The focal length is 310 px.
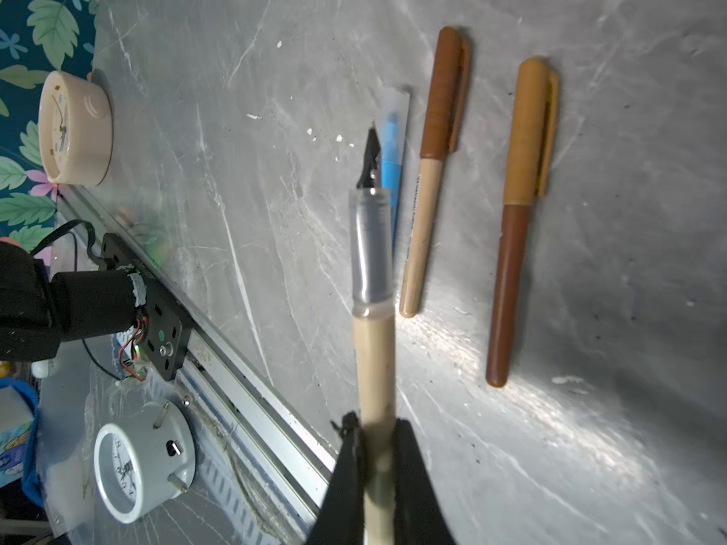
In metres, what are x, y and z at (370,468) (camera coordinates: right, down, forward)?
(0.002, 0.045, 0.076)

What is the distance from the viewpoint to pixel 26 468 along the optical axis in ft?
2.006

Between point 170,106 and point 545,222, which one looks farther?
point 170,106

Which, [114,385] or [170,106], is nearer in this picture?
[170,106]

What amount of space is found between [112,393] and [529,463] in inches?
18.97

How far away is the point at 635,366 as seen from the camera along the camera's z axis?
121 millimetres

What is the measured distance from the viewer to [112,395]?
15.97 inches

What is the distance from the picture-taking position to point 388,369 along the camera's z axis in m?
0.075

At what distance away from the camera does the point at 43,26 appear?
407mm

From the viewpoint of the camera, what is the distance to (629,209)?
0.390 feet

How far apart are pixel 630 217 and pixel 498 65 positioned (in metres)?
0.086

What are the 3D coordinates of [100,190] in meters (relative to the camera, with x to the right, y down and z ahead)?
(-0.348, -0.101, 0.411)

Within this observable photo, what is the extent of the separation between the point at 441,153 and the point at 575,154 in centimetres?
5.7

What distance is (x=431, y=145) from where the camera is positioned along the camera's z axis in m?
0.150

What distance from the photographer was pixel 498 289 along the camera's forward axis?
5.48 inches

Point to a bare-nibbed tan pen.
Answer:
(374, 359)

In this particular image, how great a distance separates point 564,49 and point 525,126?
3.7 centimetres

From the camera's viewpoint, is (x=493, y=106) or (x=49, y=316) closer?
(x=493, y=106)
